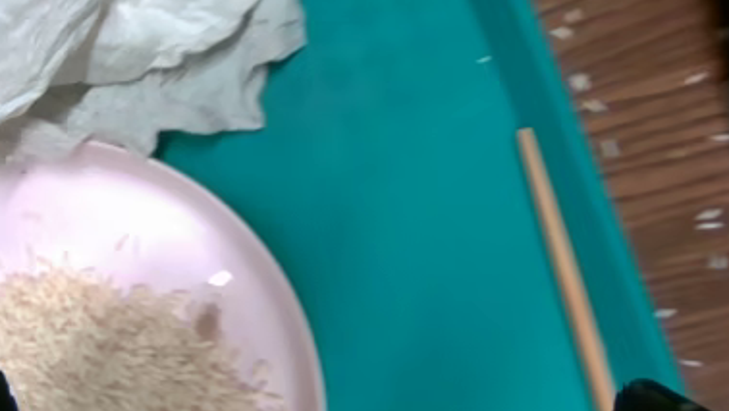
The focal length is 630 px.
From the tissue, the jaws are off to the right as seen in the photo.
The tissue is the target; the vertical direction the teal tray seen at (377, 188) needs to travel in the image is up.
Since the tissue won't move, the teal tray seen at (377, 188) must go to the left in the image to meet it.
